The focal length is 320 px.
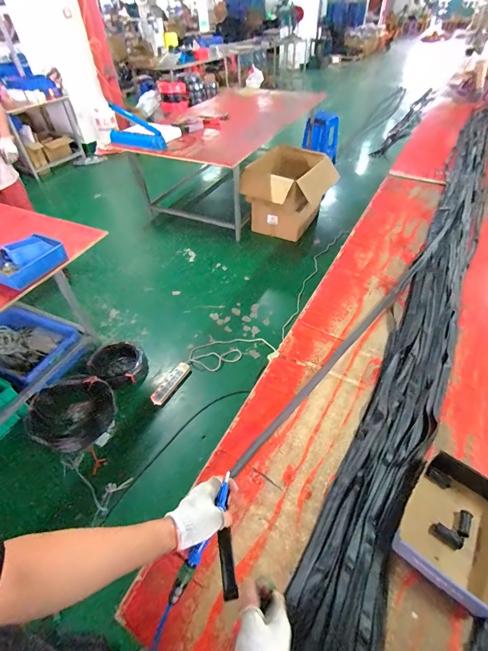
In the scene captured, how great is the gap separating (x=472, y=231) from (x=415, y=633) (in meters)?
1.588

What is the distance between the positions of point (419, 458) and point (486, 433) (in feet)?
0.761

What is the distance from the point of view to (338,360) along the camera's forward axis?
103.5 centimetres

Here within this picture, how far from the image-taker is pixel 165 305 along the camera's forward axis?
2541mm

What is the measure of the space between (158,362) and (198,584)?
5.258 ft

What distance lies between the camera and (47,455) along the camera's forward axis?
1.590 metres

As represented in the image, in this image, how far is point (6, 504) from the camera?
141.6cm

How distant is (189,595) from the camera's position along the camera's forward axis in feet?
2.097

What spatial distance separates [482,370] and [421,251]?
646mm

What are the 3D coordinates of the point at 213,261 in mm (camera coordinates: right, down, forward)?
(-252, -533, 2622)

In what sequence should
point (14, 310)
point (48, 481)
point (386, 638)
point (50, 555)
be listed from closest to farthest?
1. point (50, 555)
2. point (386, 638)
3. point (48, 481)
4. point (14, 310)

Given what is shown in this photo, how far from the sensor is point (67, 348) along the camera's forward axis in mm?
1887

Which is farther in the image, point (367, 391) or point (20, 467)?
point (20, 467)

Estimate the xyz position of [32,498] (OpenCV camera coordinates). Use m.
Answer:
(-0.964, 0.788, 1.439)

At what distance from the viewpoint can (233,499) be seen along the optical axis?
2.493ft

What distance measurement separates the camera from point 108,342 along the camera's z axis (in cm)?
202.2

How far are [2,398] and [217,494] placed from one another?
5.508 feet

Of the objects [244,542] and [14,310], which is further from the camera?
[14,310]

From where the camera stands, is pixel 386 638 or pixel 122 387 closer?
pixel 386 638

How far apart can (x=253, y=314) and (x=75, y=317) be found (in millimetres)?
1263

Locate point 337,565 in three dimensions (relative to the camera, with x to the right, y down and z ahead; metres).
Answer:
(0.192, 0.491, 0.647)

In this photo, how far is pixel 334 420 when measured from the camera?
2.962 feet

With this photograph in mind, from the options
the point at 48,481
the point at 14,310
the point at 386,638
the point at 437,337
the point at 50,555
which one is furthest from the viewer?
the point at 14,310
